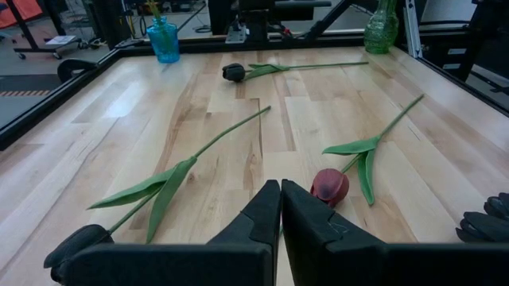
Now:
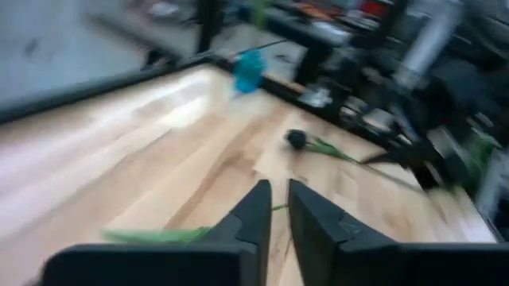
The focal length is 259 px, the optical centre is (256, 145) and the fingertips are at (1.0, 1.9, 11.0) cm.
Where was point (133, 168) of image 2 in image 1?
[97, 162]
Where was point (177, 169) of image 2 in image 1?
[137, 145]
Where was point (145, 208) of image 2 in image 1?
[125, 179]
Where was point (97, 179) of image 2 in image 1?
[69, 183]
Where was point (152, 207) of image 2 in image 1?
[131, 176]
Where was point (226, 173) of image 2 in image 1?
[184, 126]
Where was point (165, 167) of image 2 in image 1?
[125, 148]
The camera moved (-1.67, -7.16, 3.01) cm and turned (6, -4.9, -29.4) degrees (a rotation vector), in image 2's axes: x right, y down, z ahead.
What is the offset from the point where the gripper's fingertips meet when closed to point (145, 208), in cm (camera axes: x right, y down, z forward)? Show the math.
In image 1: (125, 179)
Lens distortion: small
Corrected for the turn = (125, 179) rotated by (-6, 4.9, 29.4) degrees = (144, 142)
Disparity in y = 142 - 208 = -66 px
Pixels from centre = 142 - 145 = -3 px
Depth = (focal length * move down - pixels from centre * move ahead) / disparity = (259 * (-7.16) - (-3) * 3.01) / (-66) = (-1854.44 - (-9.03)) / (-66) = -1845.41 / (-66) = 28.0 cm
Right of the camera ≈ -12.1 cm
Down from the camera ≈ 6.9 cm
From the fingertips = (right, down, depth) - fingertips = (-12.1, 6.9, 28.0) - (1.0, 1.9, 11.0) = (-13.1, 5.0, 17.0) cm
If I closed now, would that point be between the fingertips? no
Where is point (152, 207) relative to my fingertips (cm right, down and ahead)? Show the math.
In image 1: (131, 176)
Lens distortion: small
Corrected for the turn = (131, 176) rotated by (-6, 4.9, 29.4) degrees = (150, 143)
Disparity in y = 143 - 207 = -64 px
Pixels from centre = 143 - 145 = -2 px
Depth = (focal length * move down - pixels from centre * move ahead) / disparity = (259 * (-7.16) - (-2) * 3.01) / (-64) = (-1854.44 - (-6.02)) / (-64) = -1848.42 / (-64) = 28.9 cm
Right of the camera ≈ -11.7 cm
Down from the camera ≈ 7.0 cm
From the fingertips = (right, down, depth) - fingertips = (-11.7, 7.0, 28.9) - (1.0, 1.9, 11.0) = (-12.7, 5.1, 17.9) cm
If I closed now, would that point be between the fingertips? no
